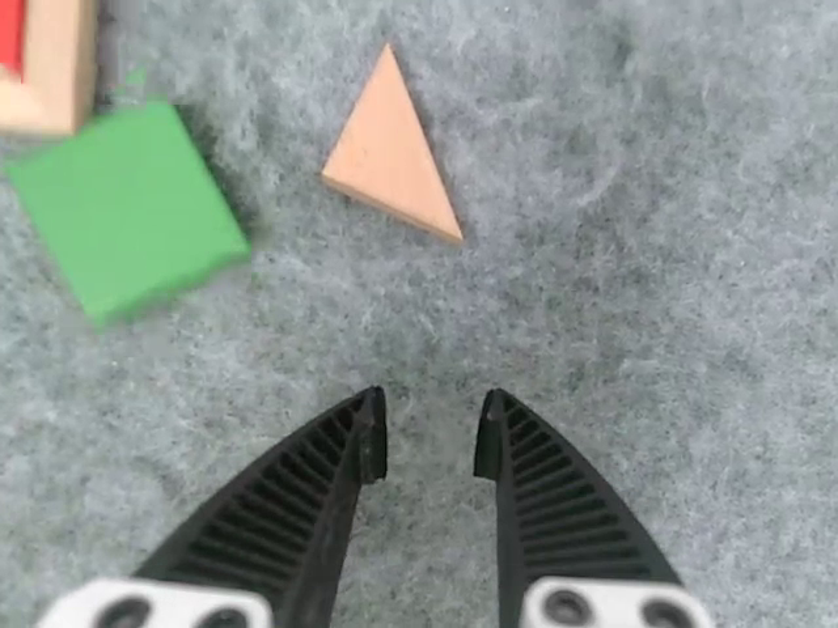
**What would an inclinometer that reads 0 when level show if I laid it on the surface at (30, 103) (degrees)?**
Around 8 degrees

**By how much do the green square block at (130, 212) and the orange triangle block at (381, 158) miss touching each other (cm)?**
Around 2.1 centimeters

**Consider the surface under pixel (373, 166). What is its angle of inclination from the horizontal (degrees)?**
Around 3 degrees

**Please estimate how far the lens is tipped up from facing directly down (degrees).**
Around 10 degrees

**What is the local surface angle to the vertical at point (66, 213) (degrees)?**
Around 89 degrees

